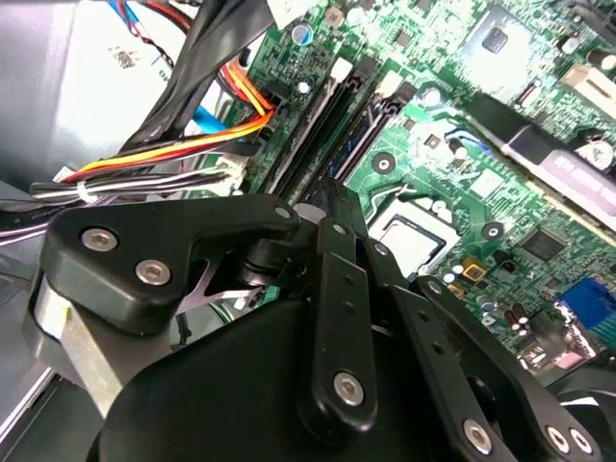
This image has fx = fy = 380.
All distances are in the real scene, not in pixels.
**Question:** I want to know how far the point at (372, 146) is from the point at (44, 52).
**Answer:** 17.7 centimetres.

**Question:** I want to know how far the point at (199, 43) is from the point at (149, 178).
**Answer:** 6.2 centimetres.

**Question:** I want to know how far the point at (428, 78) is from the point at (385, 337).
**Answer:** 12.8 centimetres.

**Question:** What is the distance between the camera and the point at (372, 146)?
**Answer:** 19.1 centimetres.

**Question:** Please report the distance between the lens and the point at (428, 78).
**Answer:** 17.2 centimetres.

